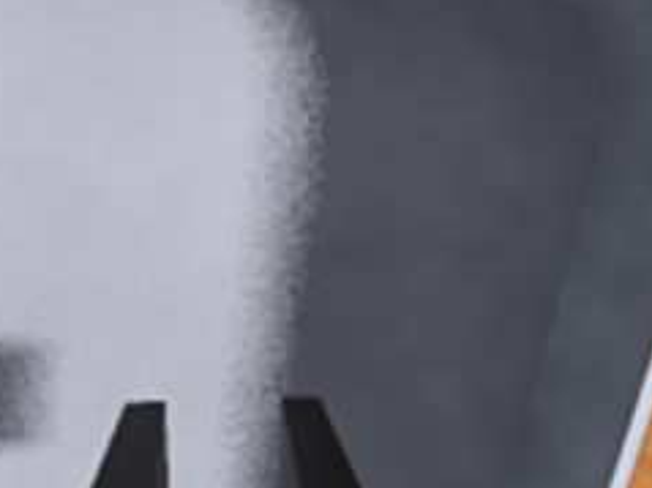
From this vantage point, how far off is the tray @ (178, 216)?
13.1 cm
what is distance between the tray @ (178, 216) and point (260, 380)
4.2 cm
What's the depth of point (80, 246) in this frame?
12.9 cm
